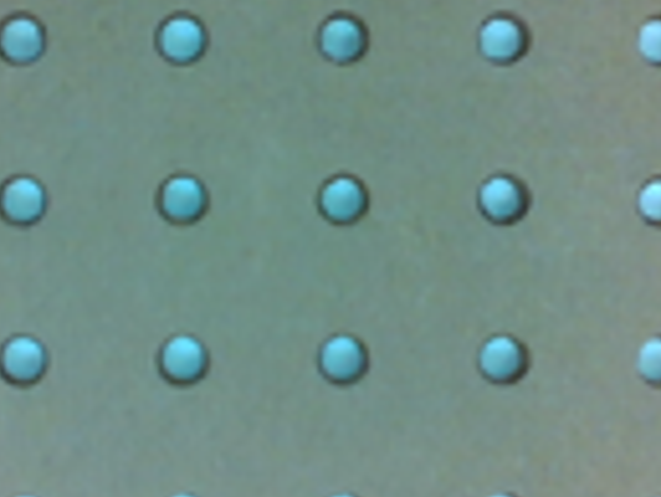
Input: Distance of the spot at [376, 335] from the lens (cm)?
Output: Roughly 24.8cm from the viewpoint.
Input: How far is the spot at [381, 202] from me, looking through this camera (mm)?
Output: It's roughly 248mm from the lens.
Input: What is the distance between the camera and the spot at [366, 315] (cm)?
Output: It's about 24.8cm away.
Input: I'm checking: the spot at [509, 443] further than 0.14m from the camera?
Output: Yep
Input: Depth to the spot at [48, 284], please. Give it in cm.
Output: About 24.5cm.
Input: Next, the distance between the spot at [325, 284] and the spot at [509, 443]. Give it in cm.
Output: Estimated: 3.9cm.
